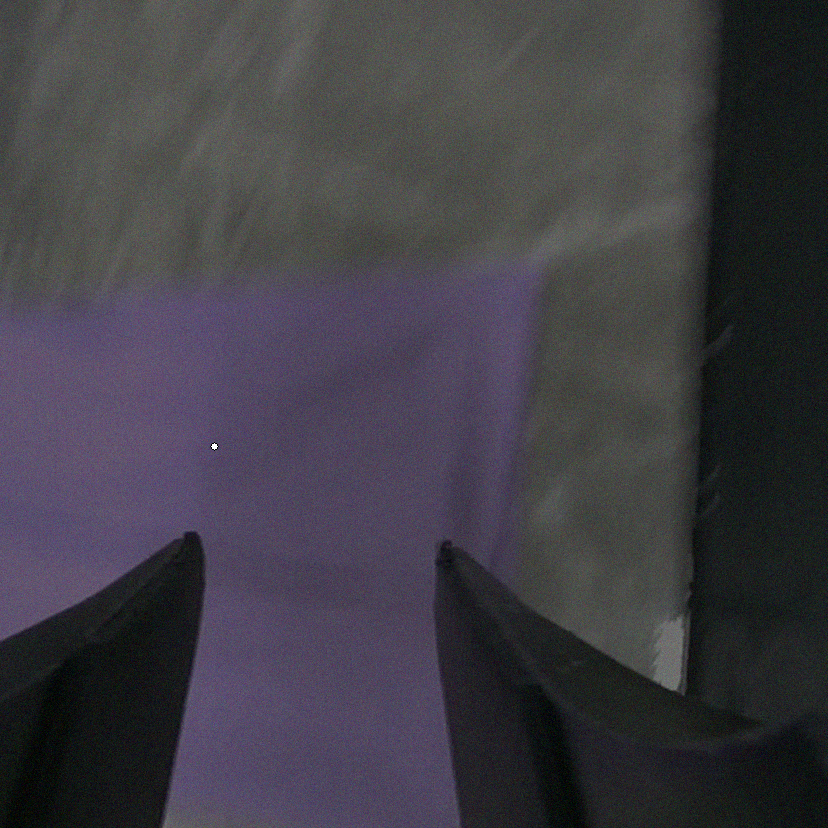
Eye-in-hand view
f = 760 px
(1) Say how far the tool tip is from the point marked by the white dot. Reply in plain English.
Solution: Straight-line range from the fingertips to the point marked by the white dot: 20 cm.
